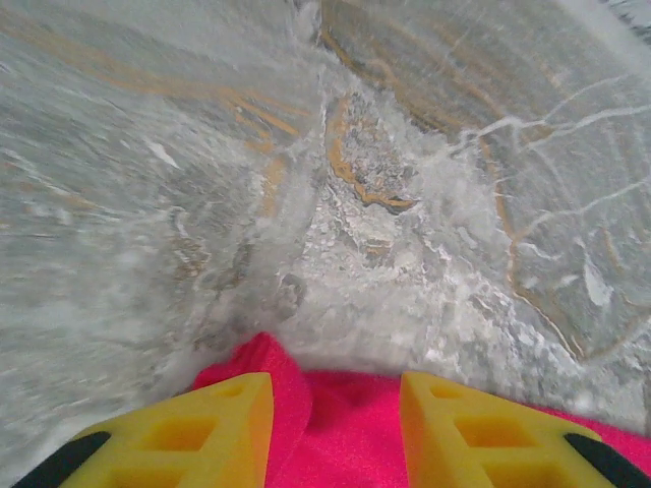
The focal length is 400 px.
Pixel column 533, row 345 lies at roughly 0.20 m from the camera.
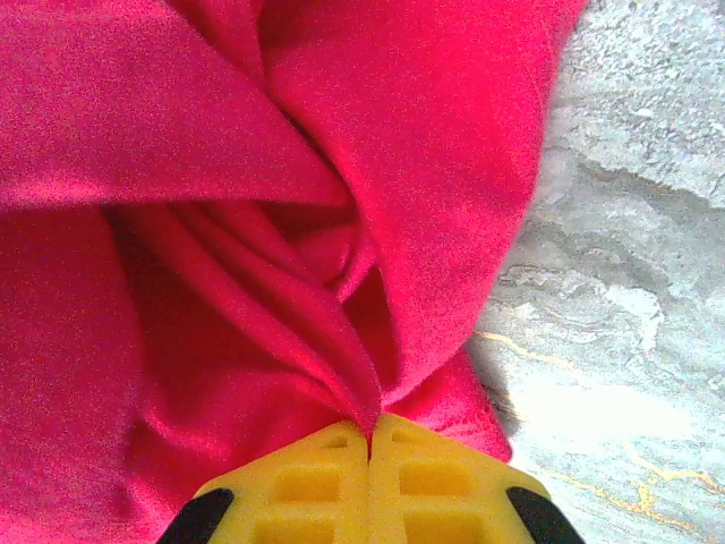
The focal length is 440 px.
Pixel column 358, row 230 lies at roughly 0.11 m from the camera.
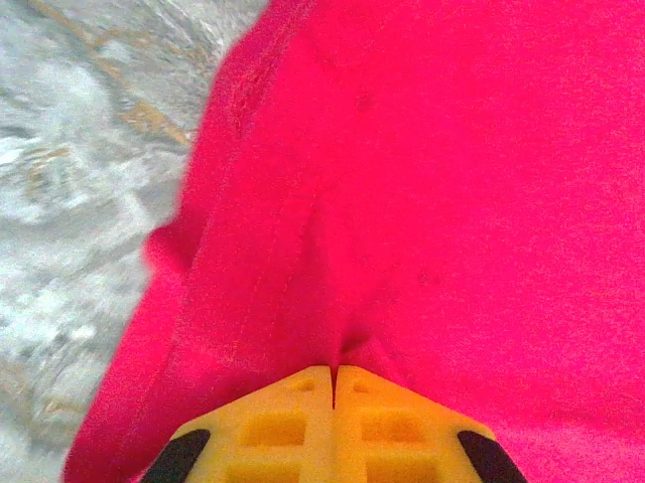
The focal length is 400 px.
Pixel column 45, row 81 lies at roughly 0.10 m from the camera.
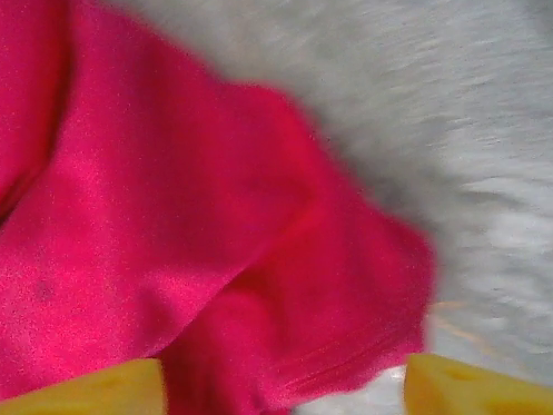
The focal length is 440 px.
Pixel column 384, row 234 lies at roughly 0.16 m from the camera.
